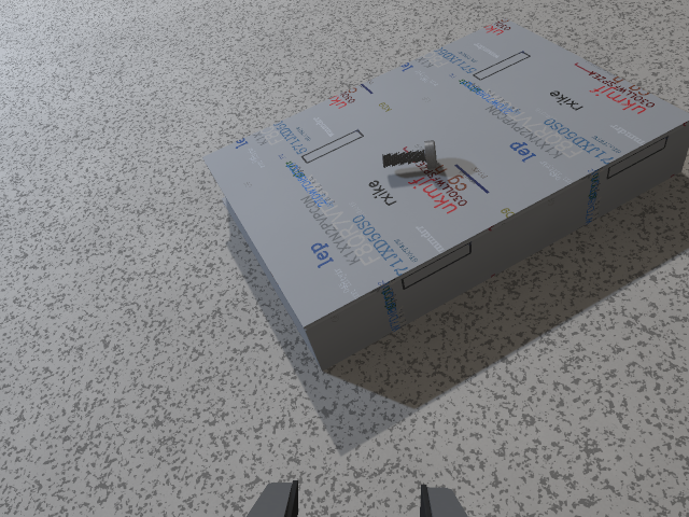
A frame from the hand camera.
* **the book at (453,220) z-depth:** 0.22m.
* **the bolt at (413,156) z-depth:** 0.24m.
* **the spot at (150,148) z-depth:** 0.34m.
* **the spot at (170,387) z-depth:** 0.23m.
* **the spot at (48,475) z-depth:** 0.21m.
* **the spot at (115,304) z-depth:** 0.26m.
